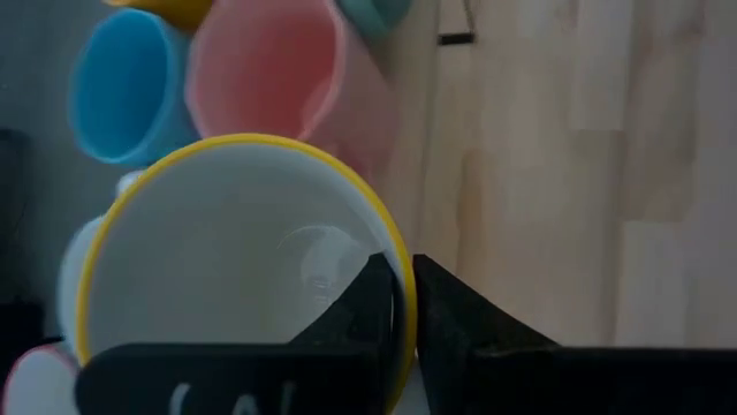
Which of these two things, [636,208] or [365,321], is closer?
[365,321]

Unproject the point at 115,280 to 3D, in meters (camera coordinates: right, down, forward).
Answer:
(-0.075, 0.020, 0.108)

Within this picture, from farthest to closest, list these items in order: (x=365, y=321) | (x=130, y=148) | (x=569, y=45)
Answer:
(x=569, y=45), (x=130, y=148), (x=365, y=321)

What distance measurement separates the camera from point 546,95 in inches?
13.77

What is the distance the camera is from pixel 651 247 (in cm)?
31.1

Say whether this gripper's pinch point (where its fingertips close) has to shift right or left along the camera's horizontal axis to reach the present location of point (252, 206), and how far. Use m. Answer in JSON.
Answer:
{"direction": "left", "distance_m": 0.052}

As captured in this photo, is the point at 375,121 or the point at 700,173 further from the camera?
the point at 700,173

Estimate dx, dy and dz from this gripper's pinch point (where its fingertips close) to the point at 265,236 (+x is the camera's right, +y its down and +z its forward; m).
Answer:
(-0.050, -0.009, 0.032)

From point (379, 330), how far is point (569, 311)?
32.7 cm

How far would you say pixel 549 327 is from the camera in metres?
0.336

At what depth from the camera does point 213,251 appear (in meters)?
0.133

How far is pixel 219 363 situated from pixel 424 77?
0.236 meters

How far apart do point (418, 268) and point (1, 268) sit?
4.013ft

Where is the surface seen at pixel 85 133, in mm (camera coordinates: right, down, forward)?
(-170, -46, 219)

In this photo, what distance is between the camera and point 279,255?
14.8cm

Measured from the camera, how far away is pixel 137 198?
0.107m

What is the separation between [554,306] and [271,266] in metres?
0.286

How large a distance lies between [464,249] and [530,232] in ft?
0.206

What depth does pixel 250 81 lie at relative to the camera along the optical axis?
0.204m

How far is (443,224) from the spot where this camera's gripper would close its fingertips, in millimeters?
276

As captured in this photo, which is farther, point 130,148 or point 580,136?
point 580,136

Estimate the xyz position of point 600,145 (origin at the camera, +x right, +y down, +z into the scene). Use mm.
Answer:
(205, -58, 330)

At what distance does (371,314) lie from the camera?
0.231ft

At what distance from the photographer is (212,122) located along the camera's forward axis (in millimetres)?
184

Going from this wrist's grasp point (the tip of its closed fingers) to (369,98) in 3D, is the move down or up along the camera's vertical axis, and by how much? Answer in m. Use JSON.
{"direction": "up", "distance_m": 0.075}

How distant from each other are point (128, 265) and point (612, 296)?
0.355 m

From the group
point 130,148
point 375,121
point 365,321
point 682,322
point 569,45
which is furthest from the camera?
point 569,45
